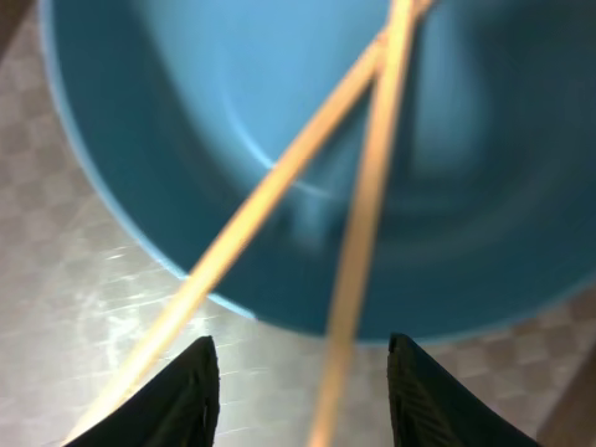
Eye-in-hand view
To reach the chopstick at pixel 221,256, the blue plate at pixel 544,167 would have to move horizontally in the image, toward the left.
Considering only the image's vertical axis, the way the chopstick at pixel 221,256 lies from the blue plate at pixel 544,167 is down.
